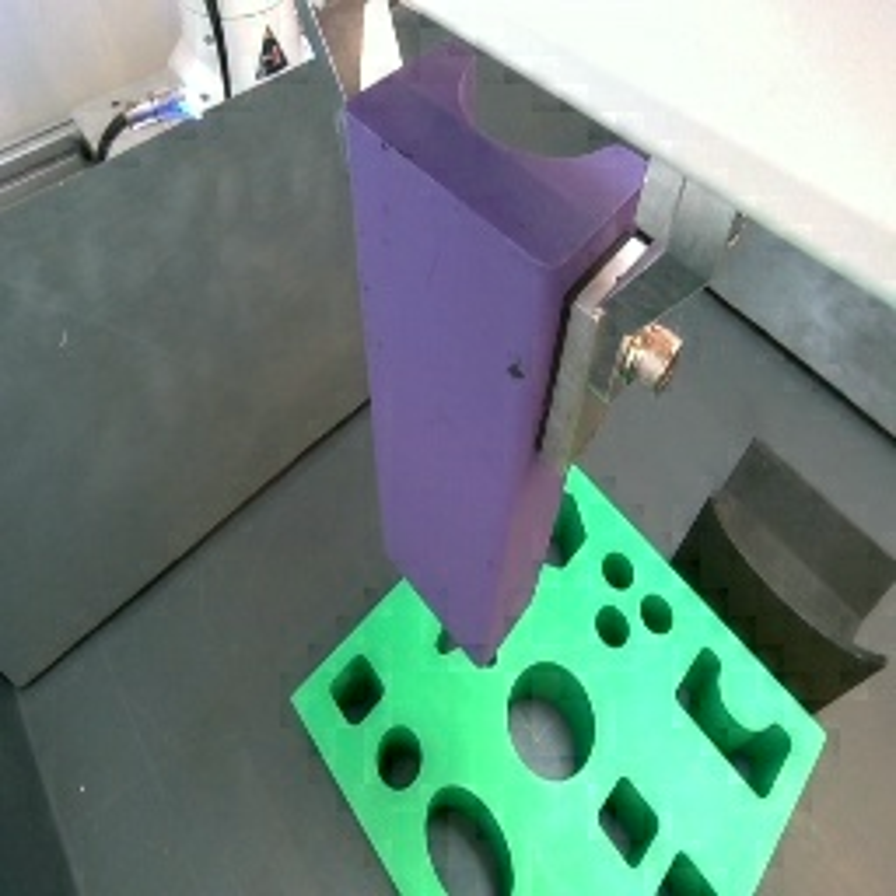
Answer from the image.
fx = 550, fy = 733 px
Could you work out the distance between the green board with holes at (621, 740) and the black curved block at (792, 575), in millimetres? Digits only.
198
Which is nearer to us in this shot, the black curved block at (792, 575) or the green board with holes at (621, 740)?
green board with holes
